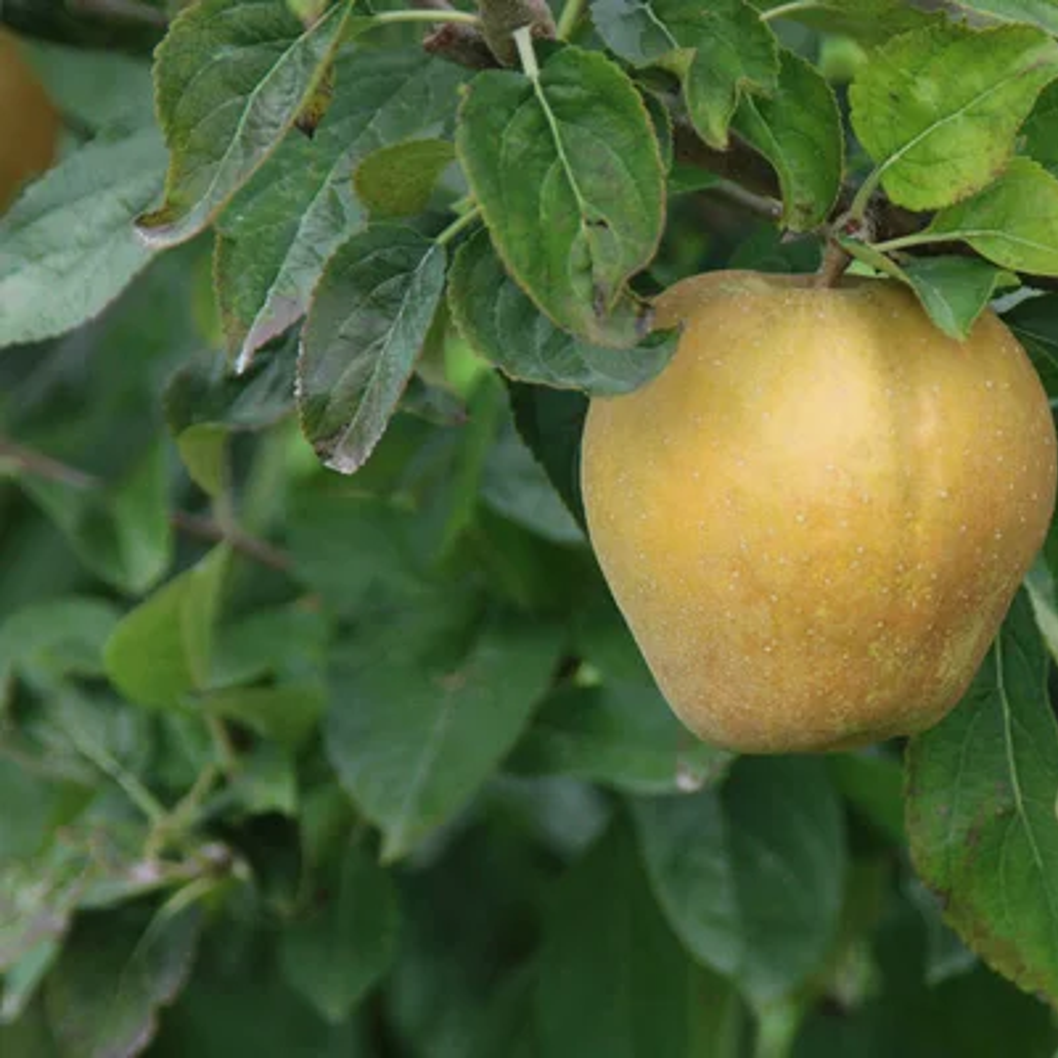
Quick check: width of the yellow apple near x=815, y=506, in cm? Roughly is fine. Number only. -> 7
Next: the green leaf near x=1014, y=837 or the yellow apple near x=815, y=506, which is closer to the camera? -> yellow apple
